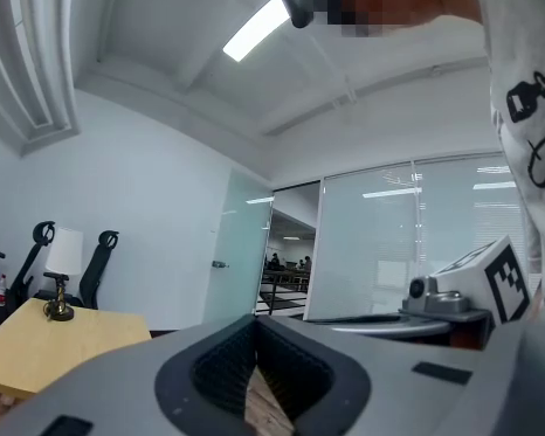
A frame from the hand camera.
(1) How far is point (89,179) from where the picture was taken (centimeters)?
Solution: 115.9
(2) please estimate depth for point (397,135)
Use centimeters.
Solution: 177.8
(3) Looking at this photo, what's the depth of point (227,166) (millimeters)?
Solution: 2385
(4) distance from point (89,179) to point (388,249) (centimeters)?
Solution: 300.3
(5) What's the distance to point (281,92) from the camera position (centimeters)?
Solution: 233.8
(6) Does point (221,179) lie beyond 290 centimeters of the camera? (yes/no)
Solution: No.
